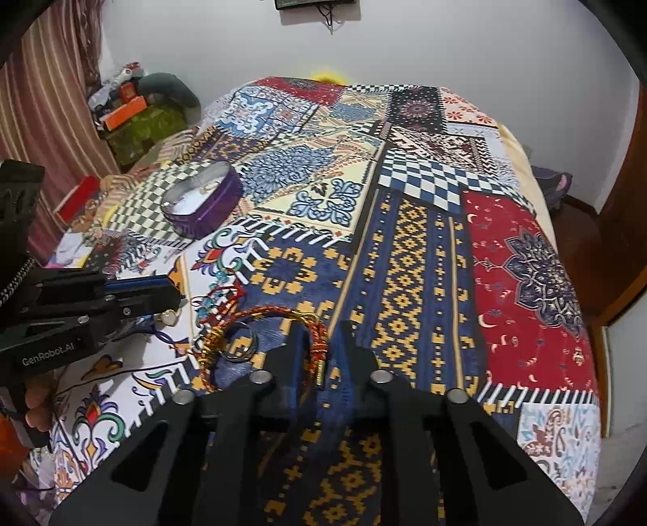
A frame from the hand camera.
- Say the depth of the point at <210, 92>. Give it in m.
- Roughly 1.236m.
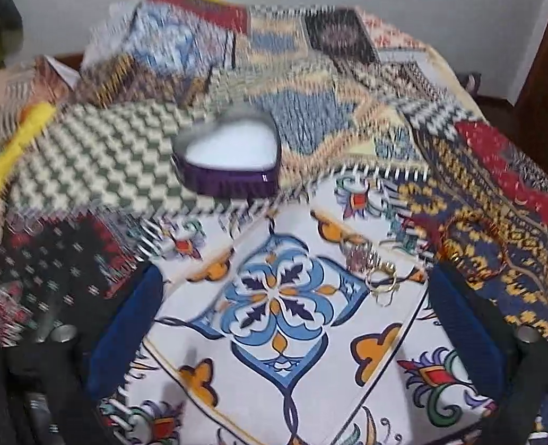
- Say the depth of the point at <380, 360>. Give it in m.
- Roughly 0.144m.
